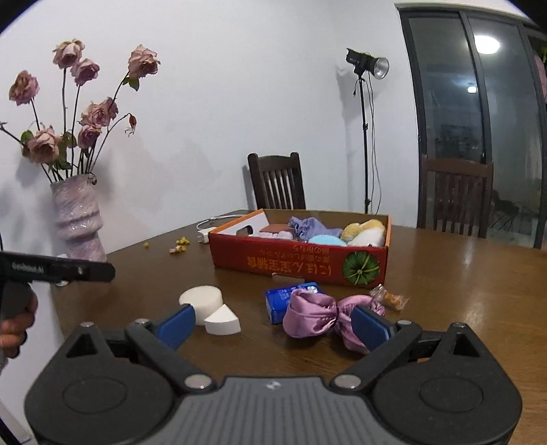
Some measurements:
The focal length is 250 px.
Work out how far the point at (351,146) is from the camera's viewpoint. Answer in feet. 6.2ft.
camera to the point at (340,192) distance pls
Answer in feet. 6.3ft.
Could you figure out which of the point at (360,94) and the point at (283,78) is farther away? The point at (360,94).
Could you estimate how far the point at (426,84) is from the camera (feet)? 4.6ft.
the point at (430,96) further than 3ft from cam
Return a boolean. True
